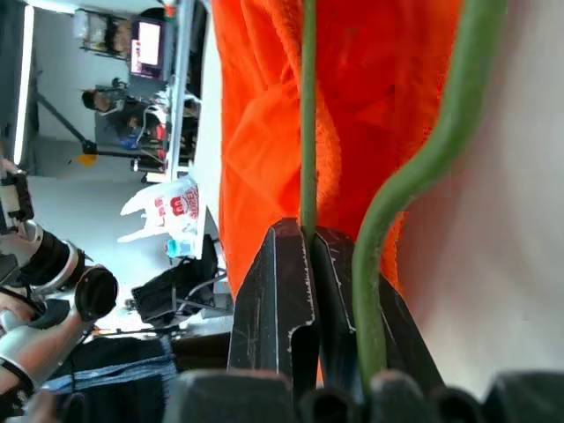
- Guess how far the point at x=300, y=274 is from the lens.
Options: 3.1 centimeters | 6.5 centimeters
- 6.5 centimeters
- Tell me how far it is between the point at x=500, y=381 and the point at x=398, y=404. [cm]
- 1.4 centimeters
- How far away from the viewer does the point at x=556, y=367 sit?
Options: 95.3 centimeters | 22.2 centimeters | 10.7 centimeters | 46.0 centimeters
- 10.7 centimeters
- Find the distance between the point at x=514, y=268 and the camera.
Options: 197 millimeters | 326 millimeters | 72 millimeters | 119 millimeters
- 119 millimeters
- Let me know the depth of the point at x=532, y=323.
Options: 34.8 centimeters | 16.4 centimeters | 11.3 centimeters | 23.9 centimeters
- 11.3 centimeters
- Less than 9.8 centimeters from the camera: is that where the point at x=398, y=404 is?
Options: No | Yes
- Yes
